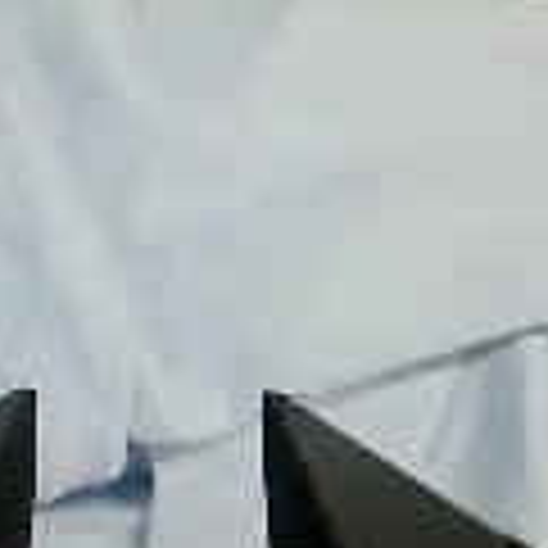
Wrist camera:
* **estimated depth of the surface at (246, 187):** 296mm
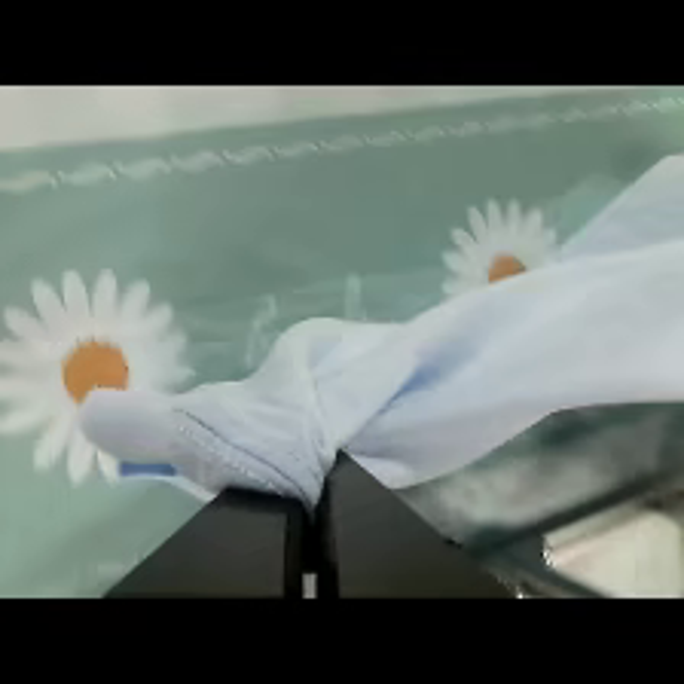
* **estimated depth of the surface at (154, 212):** 462mm
